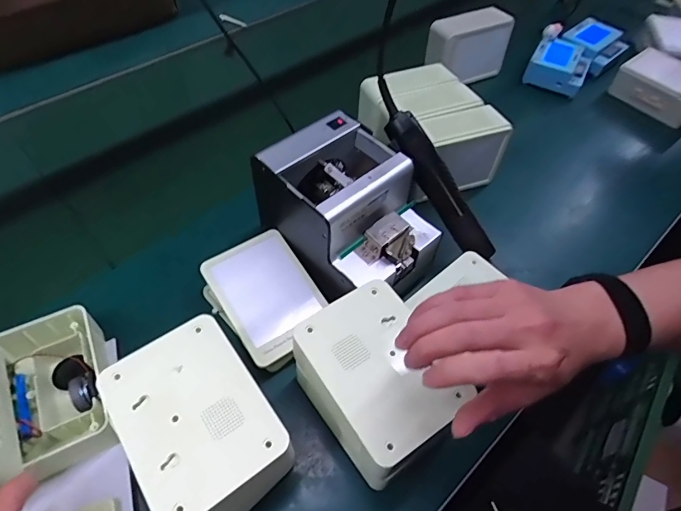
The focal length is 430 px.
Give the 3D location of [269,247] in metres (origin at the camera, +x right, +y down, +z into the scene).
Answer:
(-0.082, -0.009, 0.497)

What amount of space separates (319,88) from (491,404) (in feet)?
1.689

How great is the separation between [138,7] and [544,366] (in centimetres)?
99.5

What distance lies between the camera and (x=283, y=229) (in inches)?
19.85

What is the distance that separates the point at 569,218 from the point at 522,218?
0.308 ft

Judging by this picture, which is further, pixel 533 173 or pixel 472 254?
pixel 533 173

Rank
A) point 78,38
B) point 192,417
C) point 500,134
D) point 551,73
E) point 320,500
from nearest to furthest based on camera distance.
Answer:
point 192,417, point 320,500, point 500,134, point 551,73, point 78,38

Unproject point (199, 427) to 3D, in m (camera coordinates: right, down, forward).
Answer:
(-0.107, 0.131, 0.327)

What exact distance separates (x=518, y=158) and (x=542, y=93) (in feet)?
0.442

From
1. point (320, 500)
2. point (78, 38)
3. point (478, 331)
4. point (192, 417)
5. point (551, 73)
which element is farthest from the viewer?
point (78, 38)

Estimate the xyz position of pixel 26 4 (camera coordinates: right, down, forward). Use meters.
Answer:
(-0.552, -0.442, 0.759)

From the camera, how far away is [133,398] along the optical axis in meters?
0.337

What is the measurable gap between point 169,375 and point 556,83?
75.5 cm

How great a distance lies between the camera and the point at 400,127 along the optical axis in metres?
0.488

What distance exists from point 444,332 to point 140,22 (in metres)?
0.948

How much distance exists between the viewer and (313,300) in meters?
0.479

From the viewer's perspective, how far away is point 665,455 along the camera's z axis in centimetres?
88.2

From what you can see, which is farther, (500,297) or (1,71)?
(1,71)

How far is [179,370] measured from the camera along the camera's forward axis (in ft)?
1.149

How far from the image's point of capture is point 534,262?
1080 mm

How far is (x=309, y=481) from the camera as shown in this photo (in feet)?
1.352

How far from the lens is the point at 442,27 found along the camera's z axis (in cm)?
73.7

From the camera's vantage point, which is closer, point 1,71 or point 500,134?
point 500,134
